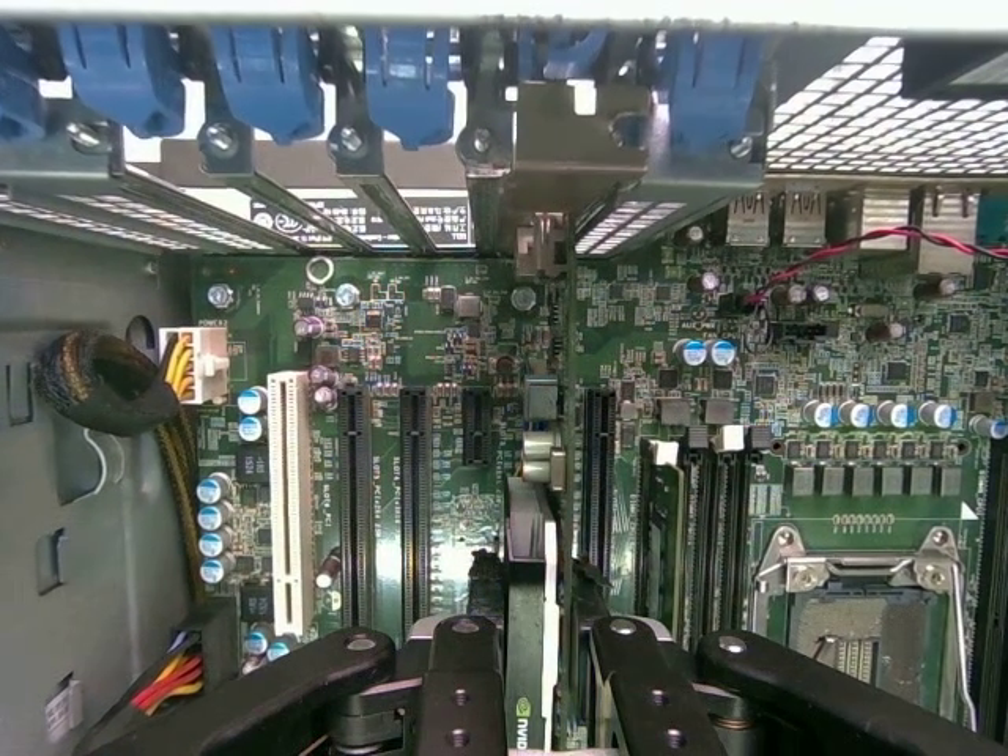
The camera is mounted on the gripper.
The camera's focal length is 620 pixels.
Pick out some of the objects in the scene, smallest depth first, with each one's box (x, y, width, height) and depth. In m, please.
1. blue plastic clip: [211, 25, 112, 120]; 0.081 m
2. blue plastic clip: [58, 24, 128, 113]; 0.082 m
3. blue plastic clip: [663, 32, 101, 121]; 0.083 m
4. blue plastic clip: [364, 27, 91, 123]; 0.085 m
5. white PCI slot: [268, 372, 45, 266]; 0.198 m
6. cylindrical capacitor: [236, 386, 32, 30]; 0.201 m
7. cylindrical capacitor: [195, 472, 37, 32]; 0.204 m
8. cylindrical capacitor: [197, 501, 38, 30]; 0.204 m
9. cylindrical capacitor: [673, 339, 34, 28]; 0.205 m
10. cylindrical capacitor: [200, 553, 36, 31]; 0.205 m
11. cylindrical capacitor: [315, 550, 27, 39]; 0.206 m
12. black expansion slot: [580, 389, 36, 189]; 0.208 m
13. black expansion slot: [337, 386, 38, 241]; 0.208 m
14. black expansion slot: [400, 389, 32, 249]; 0.209 m
15. cylindrical capacitor: [876, 400, 34, 30]; 0.210 m
16. cylindrical capacitor: [918, 400, 38, 30]; 0.211 m
17. cylindrical capacitor: [839, 400, 32, 28]; 0.211 m
18. cylindrical capacitor: [802, 400, 33, 28]; 0.211 m
19. cylindrical capacitor: [969, 414, 39, 27]; 0.213 m

